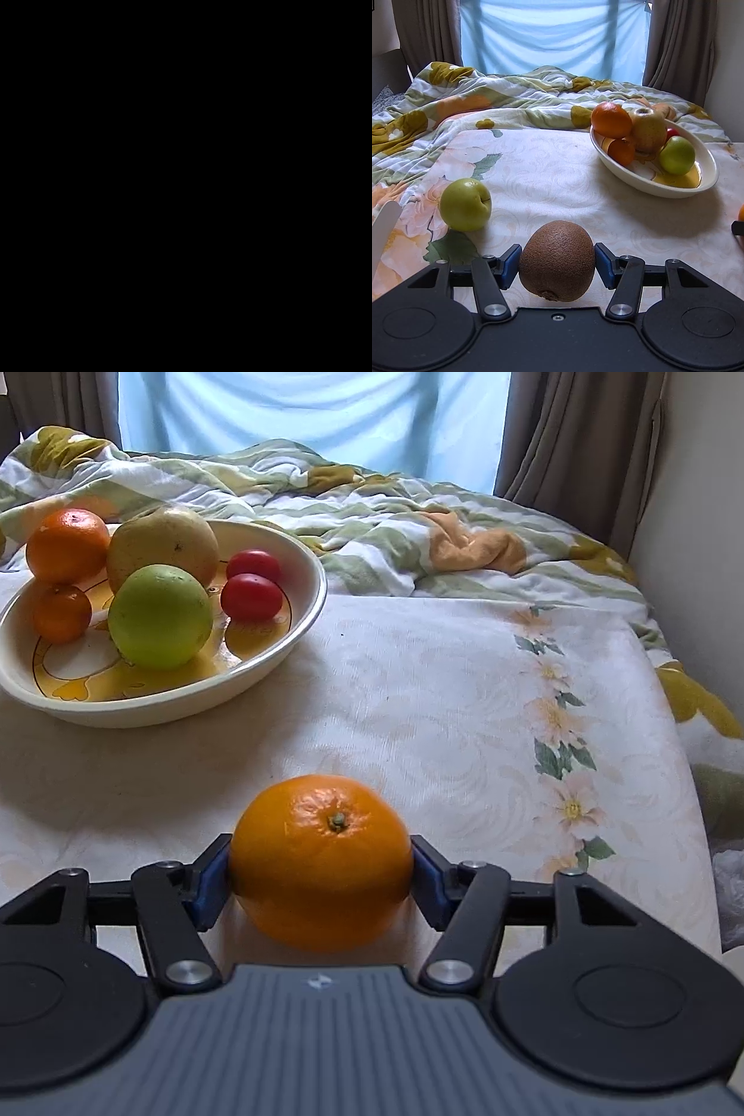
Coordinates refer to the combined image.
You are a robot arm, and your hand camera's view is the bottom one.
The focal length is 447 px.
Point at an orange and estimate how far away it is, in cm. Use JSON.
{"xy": [321, 861], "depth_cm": 10.3}
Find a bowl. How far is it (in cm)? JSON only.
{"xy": [14, 659], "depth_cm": 20.6}
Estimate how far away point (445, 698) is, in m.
0.224
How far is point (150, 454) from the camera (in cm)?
110.0
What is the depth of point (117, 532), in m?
0.225
